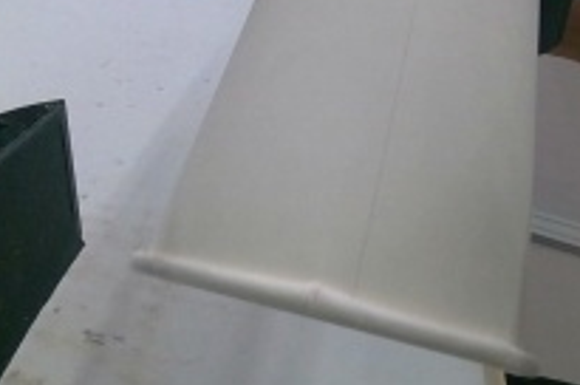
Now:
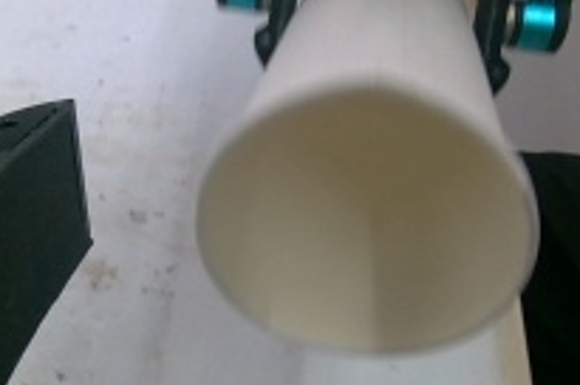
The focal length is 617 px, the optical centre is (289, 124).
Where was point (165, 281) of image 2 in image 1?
out of view
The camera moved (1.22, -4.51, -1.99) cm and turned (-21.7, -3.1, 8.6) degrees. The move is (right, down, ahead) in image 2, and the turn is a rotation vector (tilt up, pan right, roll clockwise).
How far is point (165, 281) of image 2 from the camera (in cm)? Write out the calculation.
Match in image 1: out of view, so can't triangulate
Depth ~ 26.9 cm
